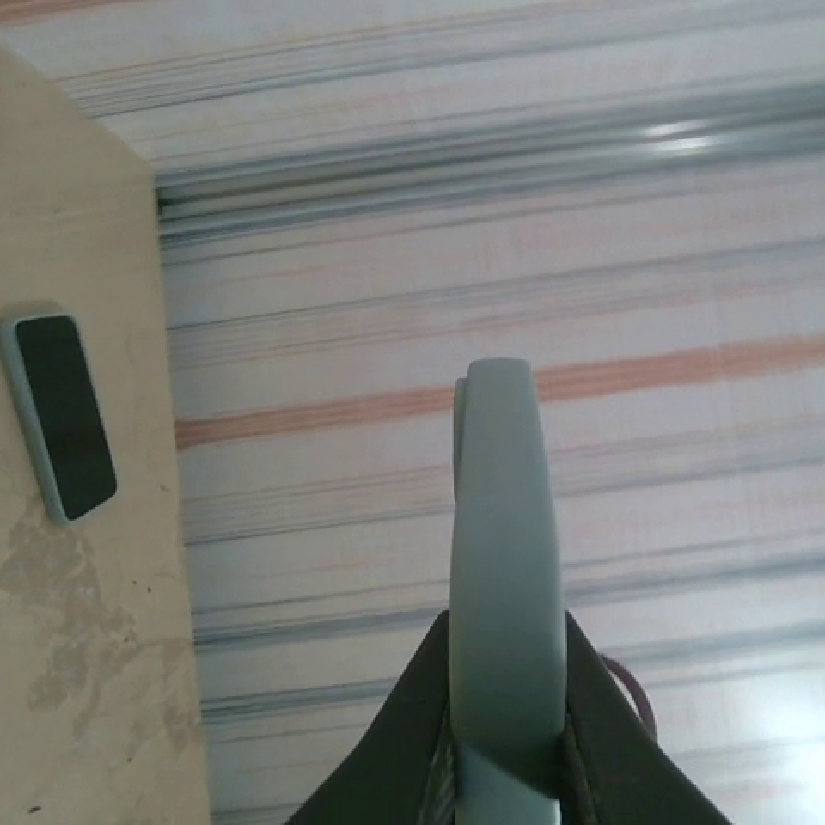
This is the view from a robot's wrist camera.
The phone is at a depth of 0.469 m.
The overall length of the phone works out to 0.148 m.
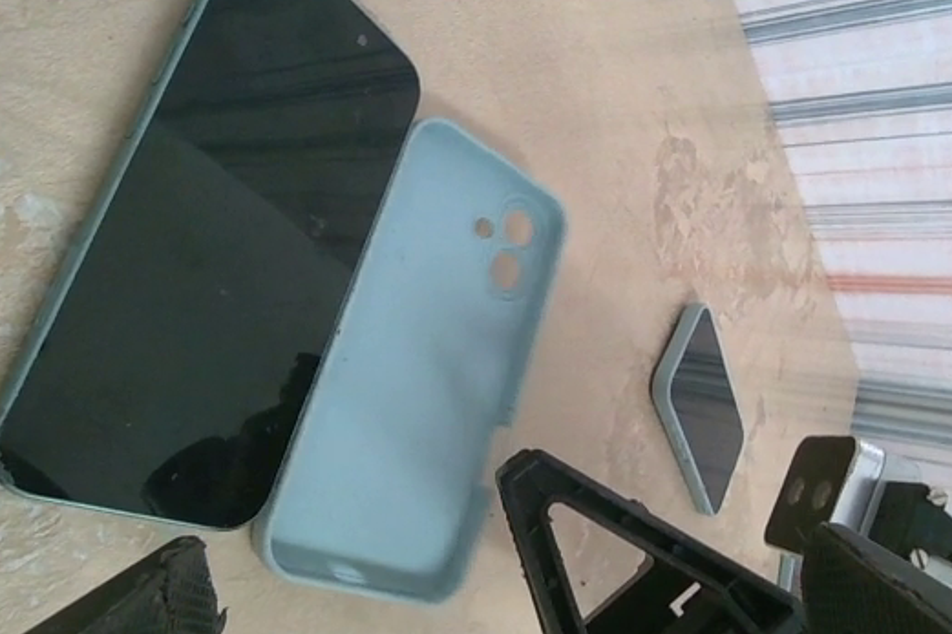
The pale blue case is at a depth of 0.235 m.
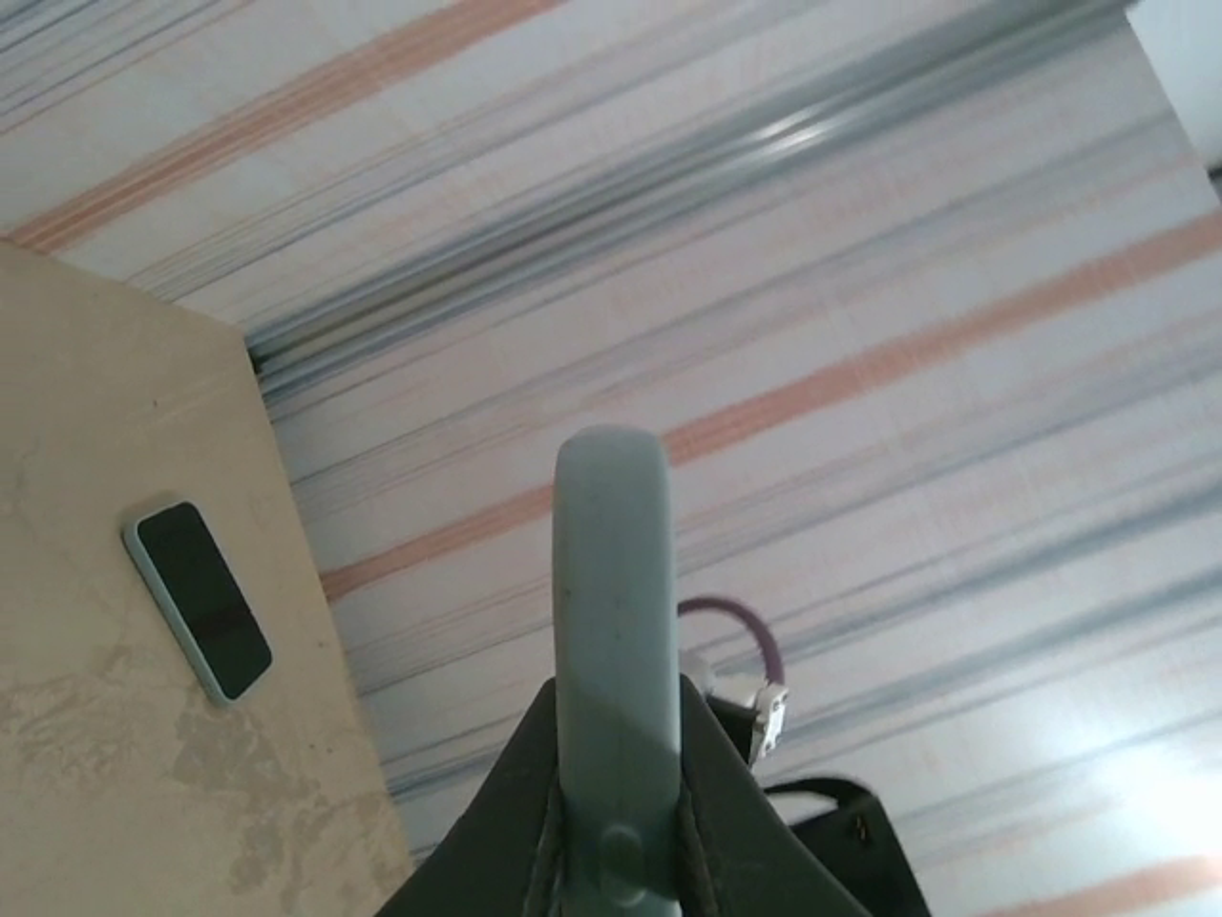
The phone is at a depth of 0.538 m.
